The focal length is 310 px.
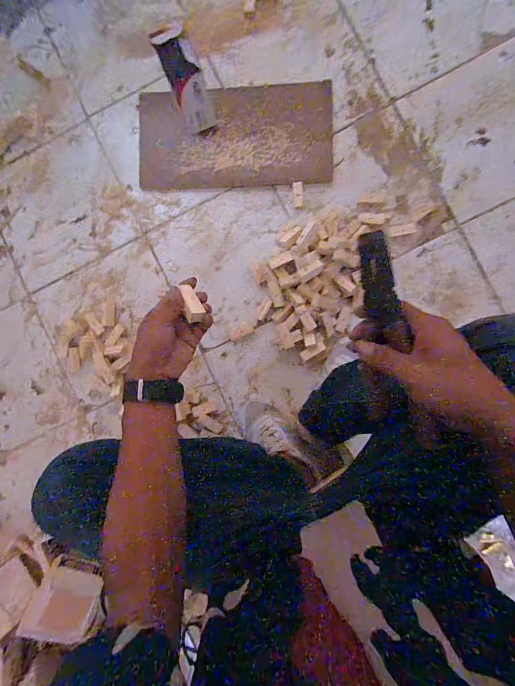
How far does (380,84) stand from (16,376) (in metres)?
1.021

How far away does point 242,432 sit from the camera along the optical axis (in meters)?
0.663

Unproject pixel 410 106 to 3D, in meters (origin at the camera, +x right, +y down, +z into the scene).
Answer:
(0.318, -0.490, 0.653)

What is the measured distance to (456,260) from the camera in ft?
2.140

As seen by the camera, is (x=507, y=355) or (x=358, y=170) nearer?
(x=507, y=355)

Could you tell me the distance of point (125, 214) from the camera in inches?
27.37

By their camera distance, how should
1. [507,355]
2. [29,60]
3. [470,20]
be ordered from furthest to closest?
[29,60] → [470,20] → [507,355]

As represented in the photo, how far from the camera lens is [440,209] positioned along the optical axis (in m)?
0.650

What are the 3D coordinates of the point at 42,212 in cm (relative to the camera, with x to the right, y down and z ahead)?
(-48.9, -29.8, 71.5)

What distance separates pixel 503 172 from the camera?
63.5 centimetres

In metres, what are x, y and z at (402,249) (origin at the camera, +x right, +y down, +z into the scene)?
(0.305, -0.197, 0.662)

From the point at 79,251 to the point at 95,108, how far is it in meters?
0.316

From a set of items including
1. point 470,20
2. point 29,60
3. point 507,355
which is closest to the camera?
point 507,355

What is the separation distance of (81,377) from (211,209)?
467mm

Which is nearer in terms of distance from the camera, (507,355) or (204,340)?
(507,355)

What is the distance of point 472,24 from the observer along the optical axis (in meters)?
0.638

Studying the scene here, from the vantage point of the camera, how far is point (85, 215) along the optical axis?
706 millimetres

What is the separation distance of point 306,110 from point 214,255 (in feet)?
1.127

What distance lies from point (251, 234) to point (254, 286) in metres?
0.116

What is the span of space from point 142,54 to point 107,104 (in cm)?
13.3

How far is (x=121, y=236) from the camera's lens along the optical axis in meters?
0.696

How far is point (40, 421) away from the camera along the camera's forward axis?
71.4cm
